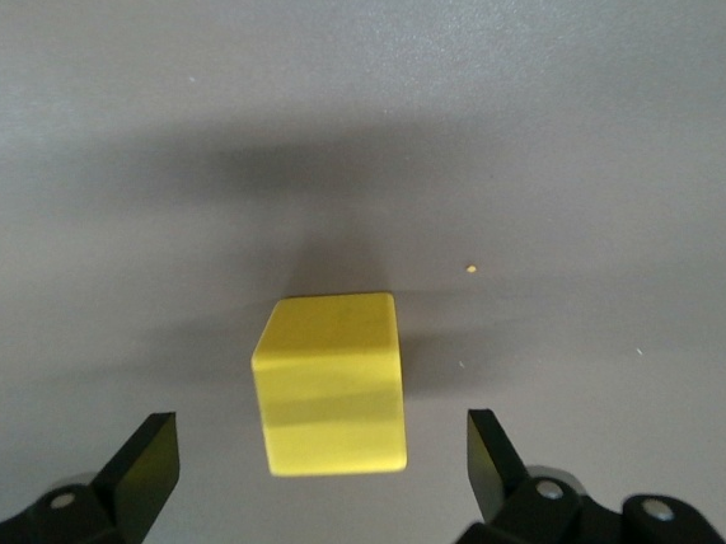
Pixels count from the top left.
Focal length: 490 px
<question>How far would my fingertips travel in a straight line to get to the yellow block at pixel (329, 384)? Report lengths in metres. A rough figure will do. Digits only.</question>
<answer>0.01</answer>
